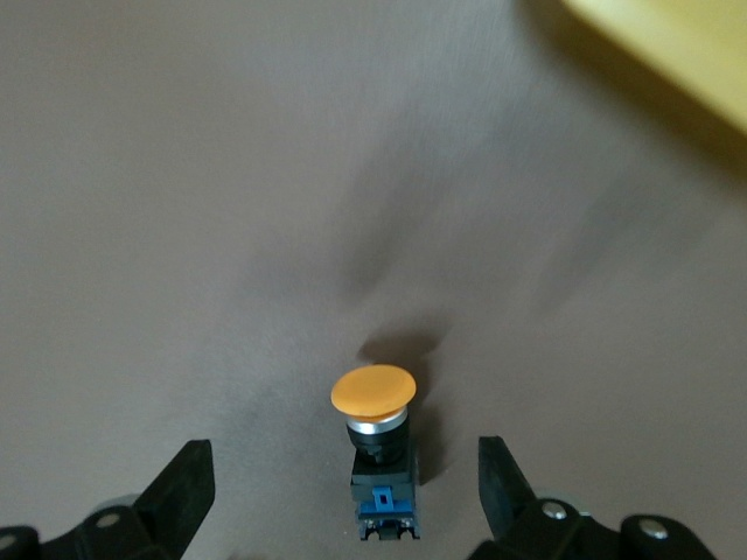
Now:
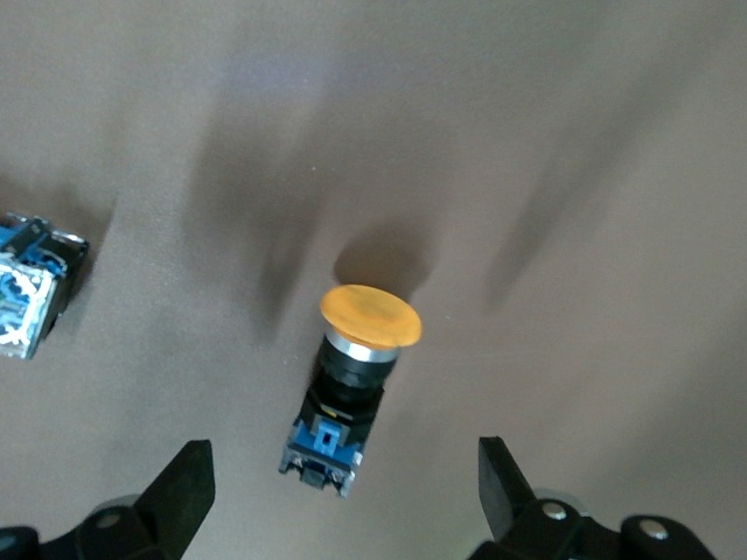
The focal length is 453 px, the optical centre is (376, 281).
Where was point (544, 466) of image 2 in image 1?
out of view
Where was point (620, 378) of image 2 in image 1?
out of view
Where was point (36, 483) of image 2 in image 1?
out of view
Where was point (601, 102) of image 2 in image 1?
out of view
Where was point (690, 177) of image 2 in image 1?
out of view
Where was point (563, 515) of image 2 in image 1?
on the gripper
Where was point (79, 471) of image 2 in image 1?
out of view
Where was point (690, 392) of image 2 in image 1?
out of view
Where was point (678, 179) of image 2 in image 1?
out of view
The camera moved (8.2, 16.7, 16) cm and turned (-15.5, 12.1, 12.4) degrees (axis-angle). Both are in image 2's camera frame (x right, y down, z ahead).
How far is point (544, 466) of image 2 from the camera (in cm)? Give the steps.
Match in image 1: out of view, so can't triangulate
Depth ≈ 25.5 cm
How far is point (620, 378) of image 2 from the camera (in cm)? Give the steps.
Match in image 1: out of view, so can't triangulate
Depth ≈ 23.2 cm
